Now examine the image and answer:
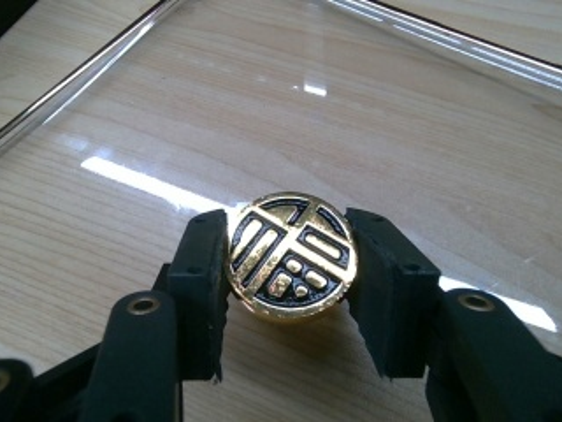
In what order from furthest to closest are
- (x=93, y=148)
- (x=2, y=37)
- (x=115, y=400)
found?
(x=2, y=37) > (x=93, y=148) > (x=115, y=400)

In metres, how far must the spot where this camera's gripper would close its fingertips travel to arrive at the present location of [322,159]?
0.045

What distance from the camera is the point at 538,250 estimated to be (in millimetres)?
131

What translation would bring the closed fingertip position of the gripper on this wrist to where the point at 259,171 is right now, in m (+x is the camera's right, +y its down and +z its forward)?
(-0.009, -0.021, 0.030)

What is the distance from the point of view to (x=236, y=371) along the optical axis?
112mm

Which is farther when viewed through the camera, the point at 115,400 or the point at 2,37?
the point at 2,37

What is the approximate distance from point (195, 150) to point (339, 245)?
0.082 m

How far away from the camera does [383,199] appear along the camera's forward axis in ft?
0.454

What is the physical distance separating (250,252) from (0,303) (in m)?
0.094

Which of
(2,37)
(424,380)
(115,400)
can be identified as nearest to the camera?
(115,400)

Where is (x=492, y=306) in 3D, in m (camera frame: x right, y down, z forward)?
(0.036, 0.016, 0.068)

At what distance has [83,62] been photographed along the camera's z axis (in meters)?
0.167

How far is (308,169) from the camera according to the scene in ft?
0.471

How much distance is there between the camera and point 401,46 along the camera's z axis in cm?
17.2

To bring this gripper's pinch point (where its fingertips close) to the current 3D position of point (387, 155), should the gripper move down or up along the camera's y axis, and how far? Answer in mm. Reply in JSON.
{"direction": "up", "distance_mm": 27}

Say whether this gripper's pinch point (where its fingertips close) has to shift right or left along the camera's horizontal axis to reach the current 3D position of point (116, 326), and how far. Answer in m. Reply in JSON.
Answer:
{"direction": "left", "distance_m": 0.027}

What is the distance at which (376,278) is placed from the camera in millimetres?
78

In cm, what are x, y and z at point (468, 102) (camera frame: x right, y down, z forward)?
(7.5, -4.3, 15.8)

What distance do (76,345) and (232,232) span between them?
0.068m

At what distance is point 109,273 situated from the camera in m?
0.124

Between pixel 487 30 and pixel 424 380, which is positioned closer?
pixel 424 380

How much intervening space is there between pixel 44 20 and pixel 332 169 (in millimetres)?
162

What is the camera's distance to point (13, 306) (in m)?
0.118

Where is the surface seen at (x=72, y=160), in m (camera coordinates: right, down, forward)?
(-0.082, -0.020, 0.144)

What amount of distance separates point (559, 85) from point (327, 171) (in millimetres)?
104

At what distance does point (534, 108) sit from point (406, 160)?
5.9 centimetres

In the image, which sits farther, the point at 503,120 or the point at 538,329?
the point at 503,120
